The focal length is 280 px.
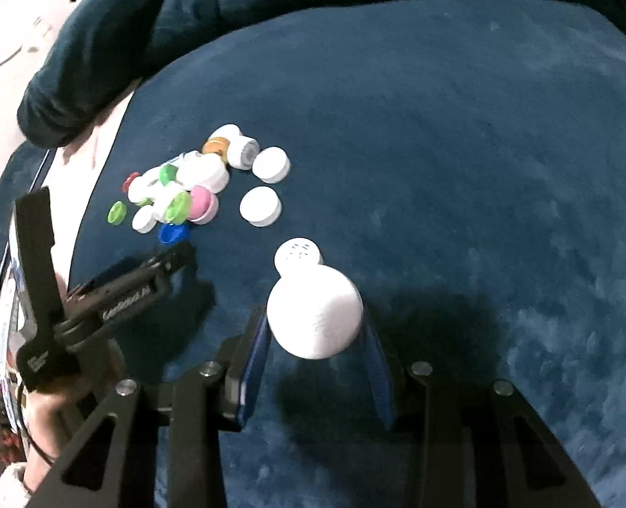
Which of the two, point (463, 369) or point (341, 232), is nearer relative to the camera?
point (463, 369)

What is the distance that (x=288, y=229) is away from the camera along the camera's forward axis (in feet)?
0.620

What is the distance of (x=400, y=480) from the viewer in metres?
0.111

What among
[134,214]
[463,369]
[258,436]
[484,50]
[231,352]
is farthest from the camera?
[134,214]

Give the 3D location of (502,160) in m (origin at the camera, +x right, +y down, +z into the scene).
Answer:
(0.127, -0.062, 0.149)

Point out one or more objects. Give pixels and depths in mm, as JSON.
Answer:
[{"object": "white cap", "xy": [315, 312], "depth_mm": 103}, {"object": "blanket", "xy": [477, 138], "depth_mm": 161}]

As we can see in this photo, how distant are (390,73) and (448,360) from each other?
233 mm

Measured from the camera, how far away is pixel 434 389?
2.61 inches

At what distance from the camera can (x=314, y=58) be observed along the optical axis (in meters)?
0.255

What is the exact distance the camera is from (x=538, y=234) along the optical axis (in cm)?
12.7

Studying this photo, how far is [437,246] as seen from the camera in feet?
0.490

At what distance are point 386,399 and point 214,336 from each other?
0.142 meters

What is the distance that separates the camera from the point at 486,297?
0.130m

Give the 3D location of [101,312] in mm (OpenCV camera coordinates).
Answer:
(-122, 34, 126)

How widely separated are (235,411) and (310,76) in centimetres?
28.7

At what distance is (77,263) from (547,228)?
50.2 centimetres

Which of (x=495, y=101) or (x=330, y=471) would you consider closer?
(x=330, y=471)

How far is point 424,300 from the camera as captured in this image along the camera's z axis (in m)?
0.143
